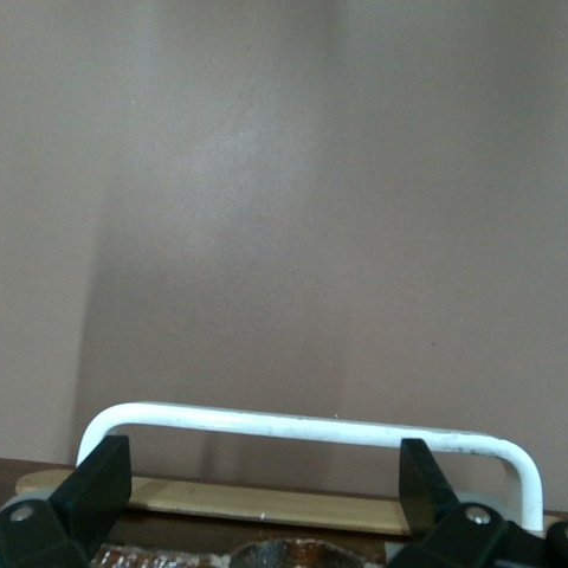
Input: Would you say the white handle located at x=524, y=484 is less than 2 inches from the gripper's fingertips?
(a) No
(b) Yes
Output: (a)
